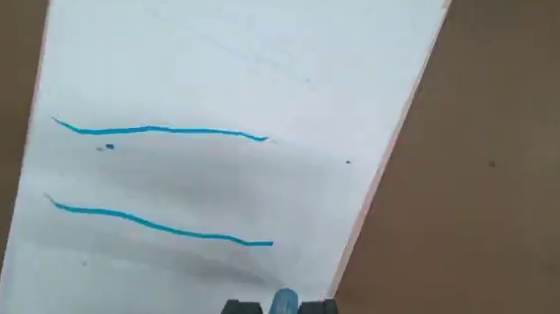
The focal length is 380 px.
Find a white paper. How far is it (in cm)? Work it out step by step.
Position in the image: (223, 78)
Endpoints: (30, 114), (381, 176)
Size in pixels = sqrt((381 - 30)^2 + (176 - 114)^2) = 356 px
True size: about 22.2 cm
Depth = focal length * true size / size in pixels = 380 * 22.2 / 356 = 23.7 cm
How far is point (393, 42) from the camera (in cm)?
24.3
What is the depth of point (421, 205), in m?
0.28
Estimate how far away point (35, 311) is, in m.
0.26
